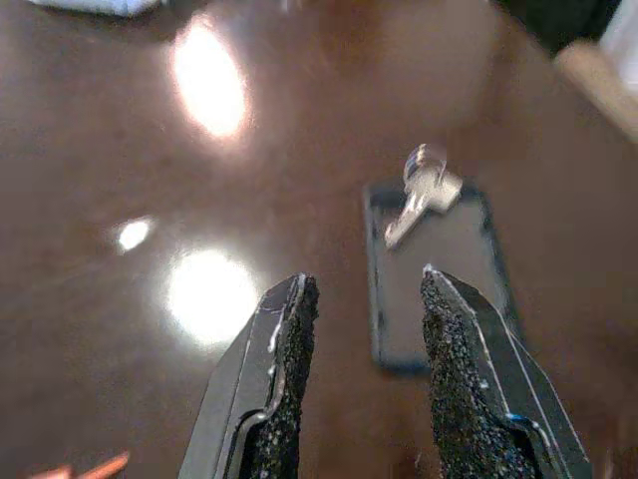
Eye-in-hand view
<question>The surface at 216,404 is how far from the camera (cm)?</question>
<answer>6.8 centimetres</answer>
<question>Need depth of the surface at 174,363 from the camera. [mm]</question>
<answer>179 millimetres</answer>
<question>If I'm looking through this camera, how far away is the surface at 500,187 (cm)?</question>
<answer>22.0 centimetres</answer>
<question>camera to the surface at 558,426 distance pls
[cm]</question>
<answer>6.2 centimetres</answer>
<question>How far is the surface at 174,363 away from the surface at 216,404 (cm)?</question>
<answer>12.4 centimetres</answer>
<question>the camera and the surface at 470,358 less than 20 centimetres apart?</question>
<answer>yes</answer>
